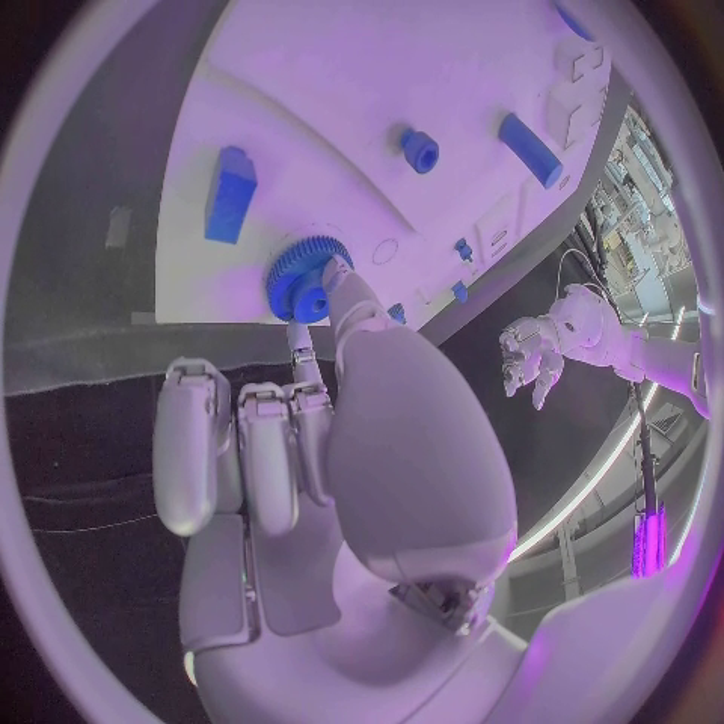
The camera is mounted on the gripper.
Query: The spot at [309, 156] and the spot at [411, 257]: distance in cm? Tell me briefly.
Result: About 12.5 centimeters.
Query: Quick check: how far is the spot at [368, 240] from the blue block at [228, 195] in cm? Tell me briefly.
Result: Estimated: 10.3 centimeters.
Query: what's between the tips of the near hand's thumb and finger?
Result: the blue gear
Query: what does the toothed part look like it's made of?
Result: It looks like blue plastic, possibly 3D printed.
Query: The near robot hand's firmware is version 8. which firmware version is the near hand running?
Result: The near hand is running firmware version 8.
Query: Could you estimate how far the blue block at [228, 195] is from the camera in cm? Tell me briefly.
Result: Looks like 4.7 centimeters.
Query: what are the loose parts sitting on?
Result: They're on a flat, pale panel that looks white or light purple under the lighting.
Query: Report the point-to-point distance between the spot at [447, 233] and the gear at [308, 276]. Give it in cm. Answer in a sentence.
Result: It comes to 13.5 centimeters.
